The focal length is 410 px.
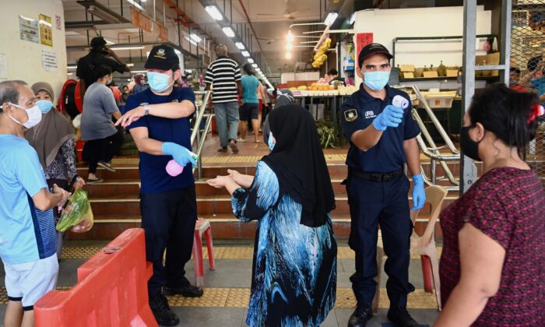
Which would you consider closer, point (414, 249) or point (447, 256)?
point (447, 256)

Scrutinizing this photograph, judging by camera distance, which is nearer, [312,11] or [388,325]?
[388,325]

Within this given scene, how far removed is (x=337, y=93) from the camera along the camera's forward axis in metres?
7.22

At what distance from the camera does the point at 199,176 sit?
5199 millimetres

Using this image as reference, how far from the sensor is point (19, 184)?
84.6 inches

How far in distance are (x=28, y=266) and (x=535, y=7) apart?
3.27 meters

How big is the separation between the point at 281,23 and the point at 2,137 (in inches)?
655

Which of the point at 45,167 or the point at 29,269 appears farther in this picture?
the point at 45,167

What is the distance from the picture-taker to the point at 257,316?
201cm

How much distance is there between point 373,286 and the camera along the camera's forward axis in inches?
104

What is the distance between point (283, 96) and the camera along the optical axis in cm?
347

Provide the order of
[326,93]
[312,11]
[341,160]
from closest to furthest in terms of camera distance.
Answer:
[341,160]
[326,93]
[312,11]

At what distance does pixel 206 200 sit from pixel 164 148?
2488mm

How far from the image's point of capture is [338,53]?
39.8 feet

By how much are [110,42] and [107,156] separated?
38.1 ft

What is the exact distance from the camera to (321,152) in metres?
1.96

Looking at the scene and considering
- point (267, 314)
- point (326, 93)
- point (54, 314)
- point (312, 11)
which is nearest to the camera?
point (54, 314)

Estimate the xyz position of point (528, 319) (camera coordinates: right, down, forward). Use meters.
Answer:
(0.77, 0.47, 1.25)

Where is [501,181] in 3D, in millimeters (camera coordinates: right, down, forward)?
(679, 54, 1229)

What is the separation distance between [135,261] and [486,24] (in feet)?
31.1

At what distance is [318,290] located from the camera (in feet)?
6.58

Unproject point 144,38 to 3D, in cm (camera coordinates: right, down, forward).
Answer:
(-451, -440, 1457)

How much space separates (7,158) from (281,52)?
24.7 metres
